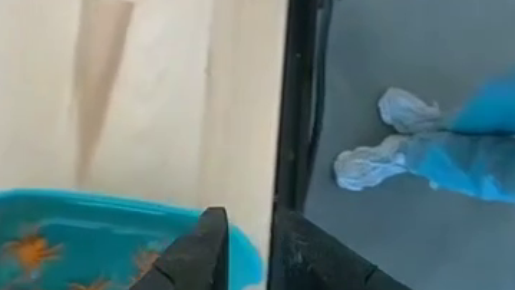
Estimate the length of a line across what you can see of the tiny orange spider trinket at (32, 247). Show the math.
Real span ≈ 2.0 cm
Edge pixels: (24, 234), (42, 264)
Apparent span = √((42 - 24)² + (264 - 234)²) = 35 px
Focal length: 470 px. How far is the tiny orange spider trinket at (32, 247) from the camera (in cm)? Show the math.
Distance from the camera = focal length · real span / apparent span = 470 · 2.0 / 35 = 26.9 cm
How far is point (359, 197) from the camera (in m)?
1.21
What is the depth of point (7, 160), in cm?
26.9
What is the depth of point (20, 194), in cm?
19.4
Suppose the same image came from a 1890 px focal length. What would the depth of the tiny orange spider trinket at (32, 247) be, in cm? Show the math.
Distance from the camera = focal length · real span / apparent span = 1890 · 2.0 / 35 = 108.0 cm
